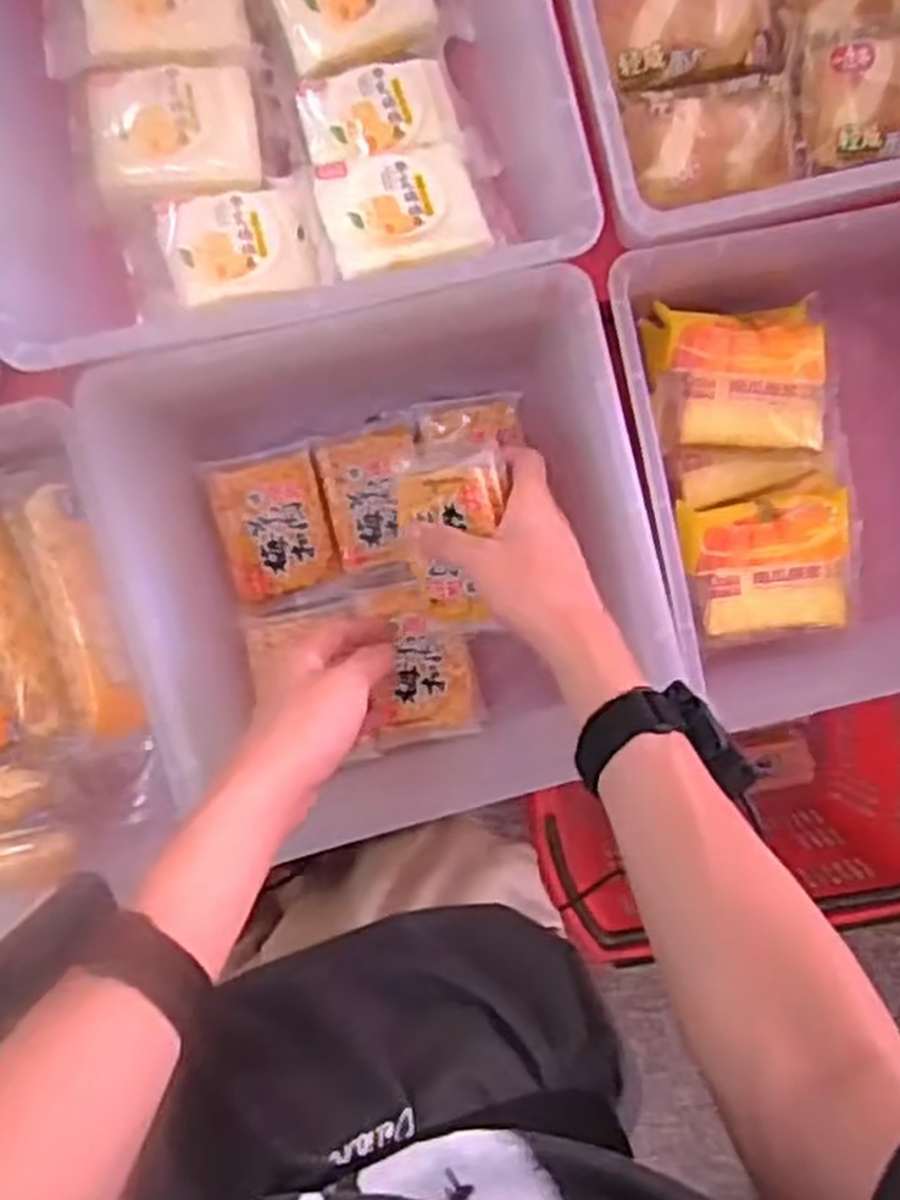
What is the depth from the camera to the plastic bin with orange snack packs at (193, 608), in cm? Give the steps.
Opposite edges: (128, 639), (640, 494)
Physical span parallel to the image plane ≈ 34.4 cm
Apparent span = √((640 − 128)² + (639 − 494)²) = 532 px
Focal length ≈ 980 px
Distance = focal length × physical span ÷ apparent span = 980 × 34.4 ÷ 532 = 63.4 cm
